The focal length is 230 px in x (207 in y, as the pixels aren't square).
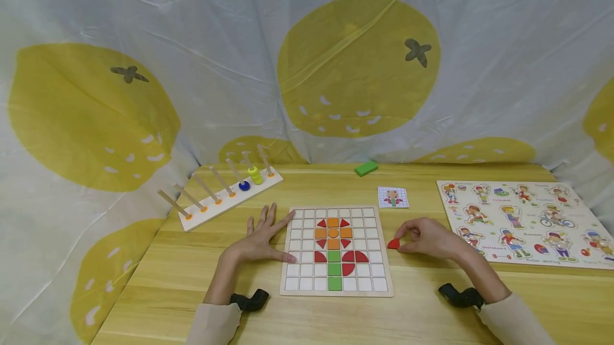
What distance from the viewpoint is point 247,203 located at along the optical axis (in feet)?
2.004

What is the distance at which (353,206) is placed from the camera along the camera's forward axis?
0.574 m

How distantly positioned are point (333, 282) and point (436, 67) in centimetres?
51.3

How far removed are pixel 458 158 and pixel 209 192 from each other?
65.8 cm

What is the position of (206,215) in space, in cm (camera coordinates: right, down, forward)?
(-28.1, 12.5, 59.2)

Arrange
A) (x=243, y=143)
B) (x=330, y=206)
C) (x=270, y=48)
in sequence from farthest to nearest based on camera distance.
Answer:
(x=243, y=143) → (x=330, y=206) → (x=270, y=48)

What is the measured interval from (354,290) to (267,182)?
1.218ft

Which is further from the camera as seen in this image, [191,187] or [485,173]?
[191,187]

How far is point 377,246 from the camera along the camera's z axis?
496mm

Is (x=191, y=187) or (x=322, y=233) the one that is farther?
(x=191, y=187)

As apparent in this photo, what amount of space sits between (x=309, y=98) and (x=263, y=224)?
0.345m

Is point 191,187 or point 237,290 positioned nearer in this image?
point 237,290

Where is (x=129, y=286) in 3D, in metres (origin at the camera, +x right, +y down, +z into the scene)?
(-0.399, 0.273, 0.492)

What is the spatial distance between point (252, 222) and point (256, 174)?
14.2 cm

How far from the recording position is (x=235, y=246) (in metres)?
0.445

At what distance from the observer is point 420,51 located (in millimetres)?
414

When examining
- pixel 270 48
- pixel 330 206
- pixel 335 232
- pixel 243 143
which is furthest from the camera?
pixel 243 143

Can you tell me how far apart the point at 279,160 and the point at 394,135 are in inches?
13.43

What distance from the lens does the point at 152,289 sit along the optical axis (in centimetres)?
48.2

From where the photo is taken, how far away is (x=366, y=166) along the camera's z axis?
25.33 inches

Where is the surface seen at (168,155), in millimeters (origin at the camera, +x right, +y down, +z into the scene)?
(-399, -52, 621)

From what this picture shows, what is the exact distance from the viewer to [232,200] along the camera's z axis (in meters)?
0.620

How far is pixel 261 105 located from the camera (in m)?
0.526
